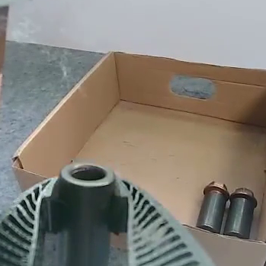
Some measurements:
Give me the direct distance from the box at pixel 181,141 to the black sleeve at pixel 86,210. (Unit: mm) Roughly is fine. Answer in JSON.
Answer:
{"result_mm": 251}
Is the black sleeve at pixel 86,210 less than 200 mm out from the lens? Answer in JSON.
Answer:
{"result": true}
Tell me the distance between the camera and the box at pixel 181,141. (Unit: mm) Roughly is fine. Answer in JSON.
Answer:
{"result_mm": 353}
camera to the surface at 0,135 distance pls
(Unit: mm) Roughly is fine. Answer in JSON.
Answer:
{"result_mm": 397}
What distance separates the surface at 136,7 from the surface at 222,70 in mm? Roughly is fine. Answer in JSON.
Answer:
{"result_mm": 172}
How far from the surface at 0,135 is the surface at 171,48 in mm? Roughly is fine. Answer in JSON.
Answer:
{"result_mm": 250}
